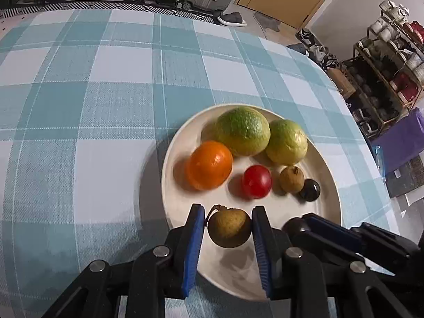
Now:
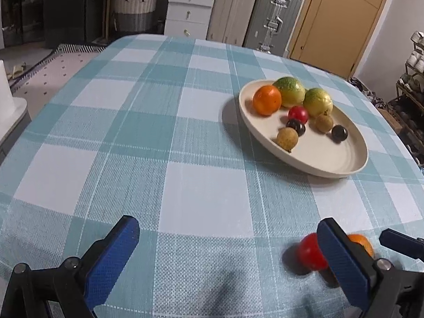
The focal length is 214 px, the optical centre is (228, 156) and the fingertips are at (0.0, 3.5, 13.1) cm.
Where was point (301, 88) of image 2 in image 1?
[264, 131]
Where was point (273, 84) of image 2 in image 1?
[220, 121]
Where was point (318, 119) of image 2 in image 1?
[284, 174]
